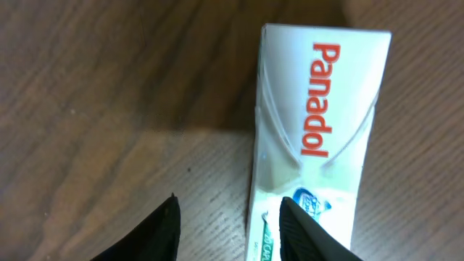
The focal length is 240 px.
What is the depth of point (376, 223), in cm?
13.9
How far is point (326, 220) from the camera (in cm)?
10.8
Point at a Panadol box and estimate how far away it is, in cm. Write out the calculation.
Location: (321, 64)
Edge pixels: (255, 142), (365, 149)
Apparent size = sqrt((365 - 255)^2 + (149 - 142)^2) = 110 px
Actual size: about 4.7 cm
Distance = focal length * actual size / apparent size = 240 * 4.7 / 110 = 10.3 cm
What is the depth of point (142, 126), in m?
0.135
